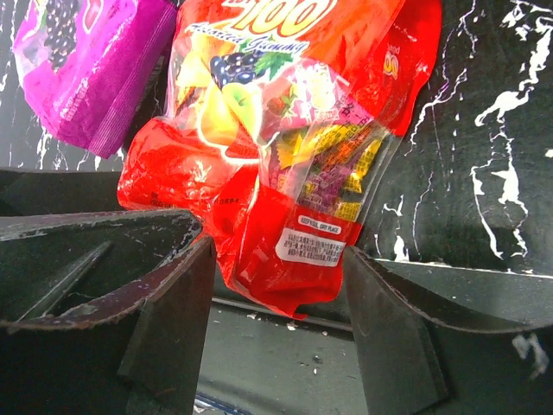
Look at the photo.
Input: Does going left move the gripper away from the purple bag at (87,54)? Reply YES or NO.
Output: NO.
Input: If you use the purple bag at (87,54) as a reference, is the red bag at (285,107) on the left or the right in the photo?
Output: Right.
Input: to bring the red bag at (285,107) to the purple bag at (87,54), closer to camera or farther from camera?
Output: Farther.
